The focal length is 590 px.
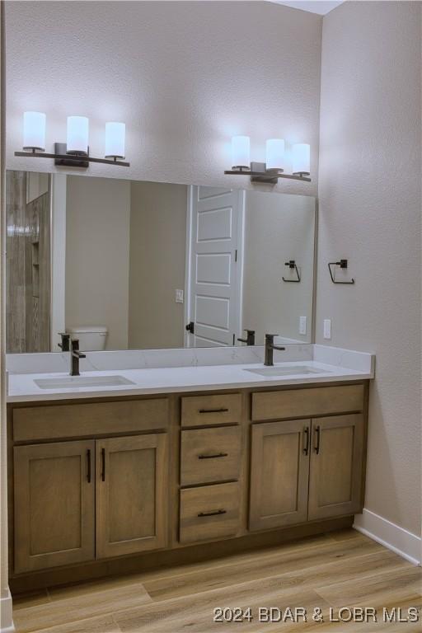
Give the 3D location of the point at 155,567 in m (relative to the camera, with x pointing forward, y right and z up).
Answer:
(2.70, -0.25, -1.14)

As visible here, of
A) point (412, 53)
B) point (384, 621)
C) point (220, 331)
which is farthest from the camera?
point (220, 331)

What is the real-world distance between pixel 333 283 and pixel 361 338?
1.27 feet

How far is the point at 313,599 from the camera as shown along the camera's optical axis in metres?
2.43

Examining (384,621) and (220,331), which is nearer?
(384,621)

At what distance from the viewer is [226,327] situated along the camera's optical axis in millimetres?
3281

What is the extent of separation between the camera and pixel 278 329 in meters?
3.41

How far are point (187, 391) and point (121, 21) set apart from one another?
6.02ft

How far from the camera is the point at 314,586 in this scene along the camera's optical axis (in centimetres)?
254

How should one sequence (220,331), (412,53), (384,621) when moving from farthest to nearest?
(220,331)
(412,53)
(384,621)

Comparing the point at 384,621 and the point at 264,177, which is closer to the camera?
the point at 384,621

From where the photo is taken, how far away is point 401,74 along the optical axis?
284 centimetres

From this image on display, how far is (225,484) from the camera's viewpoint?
2.75 metres

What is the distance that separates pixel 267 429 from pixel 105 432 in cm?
79

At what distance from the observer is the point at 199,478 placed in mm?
2693

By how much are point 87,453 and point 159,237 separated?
1200mm

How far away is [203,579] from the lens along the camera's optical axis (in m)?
2.61

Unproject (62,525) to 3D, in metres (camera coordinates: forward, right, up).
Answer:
(2.44, -0.61, -0.86)

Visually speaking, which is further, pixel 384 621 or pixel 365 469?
pixel 365 469

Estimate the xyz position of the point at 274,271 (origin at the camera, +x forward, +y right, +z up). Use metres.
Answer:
(3.40, 0.36, 0.26)

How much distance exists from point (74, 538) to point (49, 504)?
0.63 ft

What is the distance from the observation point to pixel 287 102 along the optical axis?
336 centimetres

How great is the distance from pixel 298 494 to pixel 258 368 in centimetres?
69
